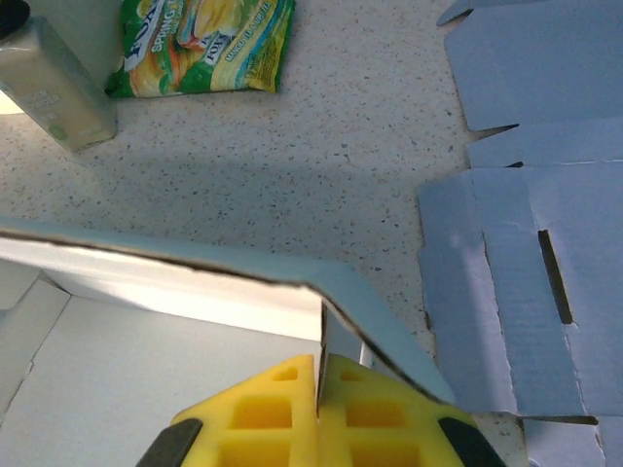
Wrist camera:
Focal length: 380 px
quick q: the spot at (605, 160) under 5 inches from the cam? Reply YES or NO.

NO.

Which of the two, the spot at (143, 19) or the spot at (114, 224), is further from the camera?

spot at (143, 19)

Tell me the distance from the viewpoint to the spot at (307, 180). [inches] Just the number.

10.2

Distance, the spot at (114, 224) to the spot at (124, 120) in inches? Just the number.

4.0

